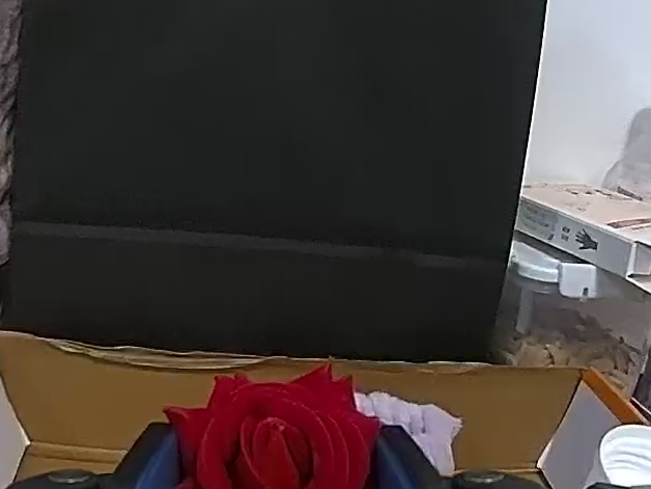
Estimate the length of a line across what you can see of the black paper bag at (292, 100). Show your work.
True size: about 24.8 cm
Edge pixels: (21, 72), (528, 125)
Size in the image = sqrt((528 - 21)^2 + (125 - 72)^2) = 510 px
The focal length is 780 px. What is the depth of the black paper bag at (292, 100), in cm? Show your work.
Depth = focal length * true size / size in the image = 780 * 24.8 / 510 = 37.9 cm
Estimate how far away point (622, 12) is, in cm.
47.9
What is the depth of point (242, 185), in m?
0.37
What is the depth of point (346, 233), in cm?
38.5
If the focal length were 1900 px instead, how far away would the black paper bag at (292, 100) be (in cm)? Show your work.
Depth = focal length * true size / size in the image = 1900 * 24.8 / 510 = 92.4 cm
